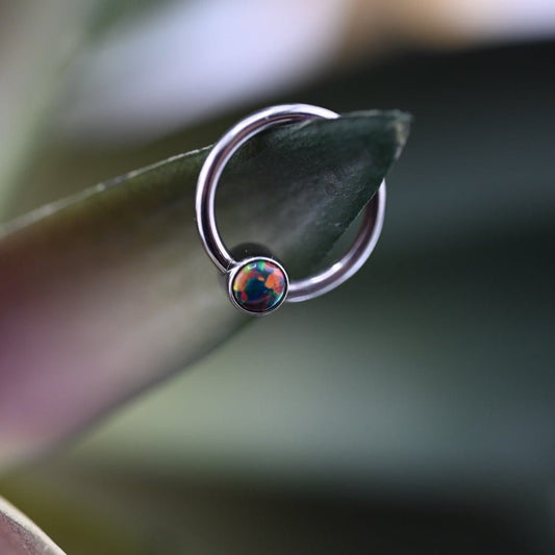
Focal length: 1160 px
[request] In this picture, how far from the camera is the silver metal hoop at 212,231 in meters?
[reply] 0.07 m
